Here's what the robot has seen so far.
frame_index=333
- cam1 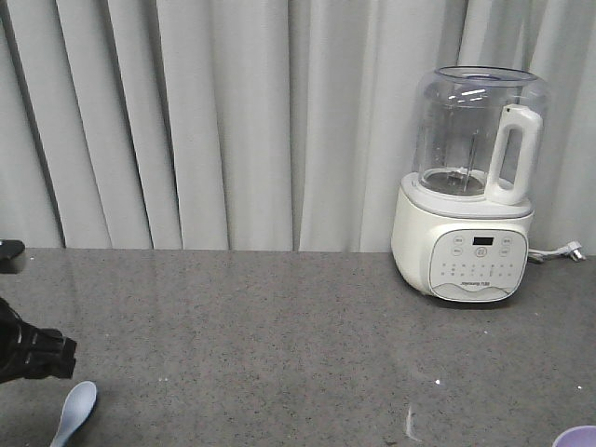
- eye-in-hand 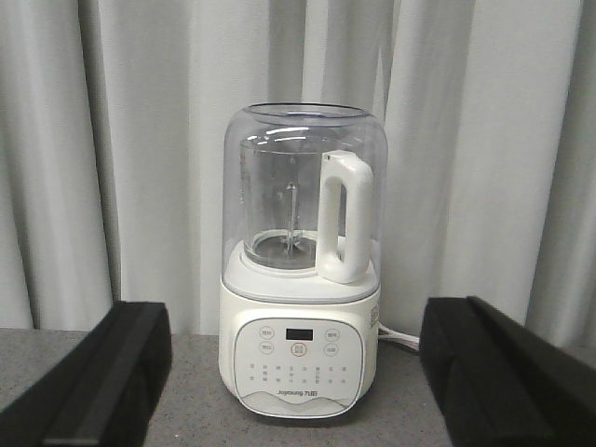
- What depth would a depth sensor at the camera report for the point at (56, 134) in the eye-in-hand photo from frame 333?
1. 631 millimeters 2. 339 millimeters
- 1
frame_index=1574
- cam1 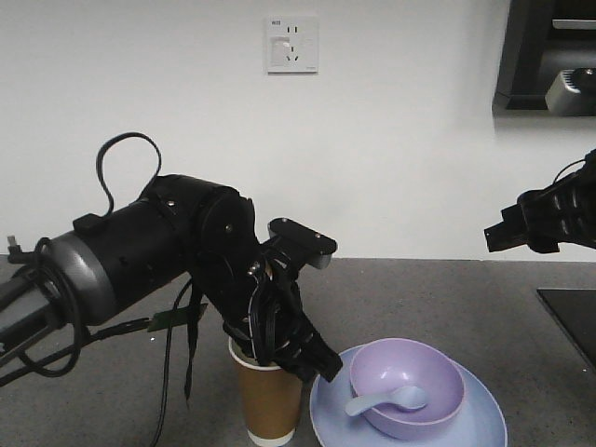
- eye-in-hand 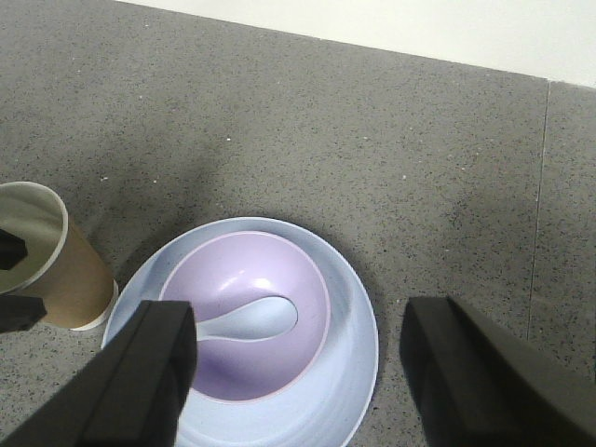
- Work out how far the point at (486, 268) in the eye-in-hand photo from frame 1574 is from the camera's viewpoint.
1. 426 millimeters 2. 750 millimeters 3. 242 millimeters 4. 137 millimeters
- 1
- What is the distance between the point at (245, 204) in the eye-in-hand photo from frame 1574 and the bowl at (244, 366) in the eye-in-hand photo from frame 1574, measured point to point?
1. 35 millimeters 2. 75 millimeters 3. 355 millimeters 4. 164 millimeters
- 4
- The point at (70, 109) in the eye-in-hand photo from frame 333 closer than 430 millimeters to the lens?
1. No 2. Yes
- 1
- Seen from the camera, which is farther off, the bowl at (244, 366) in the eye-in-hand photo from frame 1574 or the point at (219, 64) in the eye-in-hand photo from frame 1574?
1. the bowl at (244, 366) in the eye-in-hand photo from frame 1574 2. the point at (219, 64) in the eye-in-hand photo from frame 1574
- 2
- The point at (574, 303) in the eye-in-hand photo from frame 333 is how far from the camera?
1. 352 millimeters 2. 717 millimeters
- 2
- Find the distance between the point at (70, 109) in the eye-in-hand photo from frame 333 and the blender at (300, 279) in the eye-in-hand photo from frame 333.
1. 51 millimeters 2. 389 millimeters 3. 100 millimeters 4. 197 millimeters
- 2
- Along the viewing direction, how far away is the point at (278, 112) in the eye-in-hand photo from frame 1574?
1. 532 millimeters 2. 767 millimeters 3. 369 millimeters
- 1
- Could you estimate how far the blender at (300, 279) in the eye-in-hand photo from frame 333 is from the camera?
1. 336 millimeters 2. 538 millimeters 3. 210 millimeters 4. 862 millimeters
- 2
